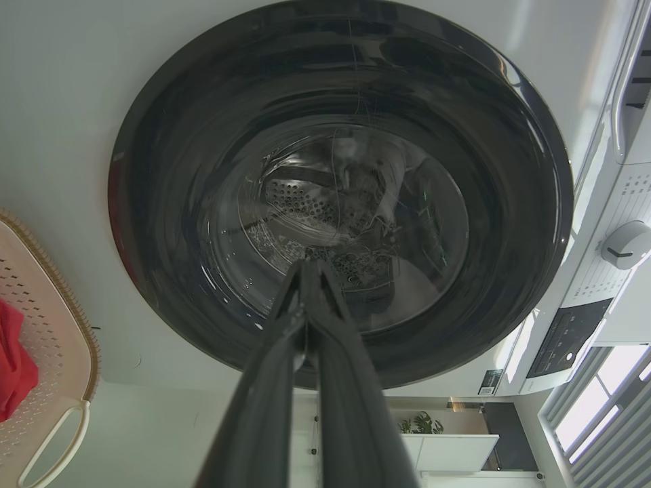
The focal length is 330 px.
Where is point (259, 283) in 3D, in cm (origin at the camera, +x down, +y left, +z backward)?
(5.7, 9.3, -46.3)

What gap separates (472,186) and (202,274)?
0.32 meters

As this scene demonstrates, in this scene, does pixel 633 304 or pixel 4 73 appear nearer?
pixel 4 73

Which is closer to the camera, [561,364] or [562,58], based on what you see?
[562,58]

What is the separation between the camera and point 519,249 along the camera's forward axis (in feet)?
1.15

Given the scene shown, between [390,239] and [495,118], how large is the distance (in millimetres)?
180

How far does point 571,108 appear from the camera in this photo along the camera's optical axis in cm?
30.3

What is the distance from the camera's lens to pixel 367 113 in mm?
313

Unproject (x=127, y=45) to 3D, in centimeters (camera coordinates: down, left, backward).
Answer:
(-18.0, 17.9, -28.9)

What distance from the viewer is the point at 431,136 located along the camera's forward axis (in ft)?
1.03

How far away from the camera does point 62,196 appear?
0.37m

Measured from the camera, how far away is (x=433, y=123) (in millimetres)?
305

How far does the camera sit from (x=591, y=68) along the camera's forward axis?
0.28m

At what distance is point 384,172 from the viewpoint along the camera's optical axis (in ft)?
1.22

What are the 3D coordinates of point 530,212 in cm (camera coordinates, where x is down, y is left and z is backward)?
(-3.0, -19.7, -32.7)

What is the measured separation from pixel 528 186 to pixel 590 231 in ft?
0.41

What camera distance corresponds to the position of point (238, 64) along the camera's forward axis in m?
0.28

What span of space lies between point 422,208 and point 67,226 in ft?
1.44

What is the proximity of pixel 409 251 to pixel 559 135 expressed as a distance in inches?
7.65

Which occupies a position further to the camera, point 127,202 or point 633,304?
point 633,304

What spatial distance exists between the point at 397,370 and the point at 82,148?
490mm
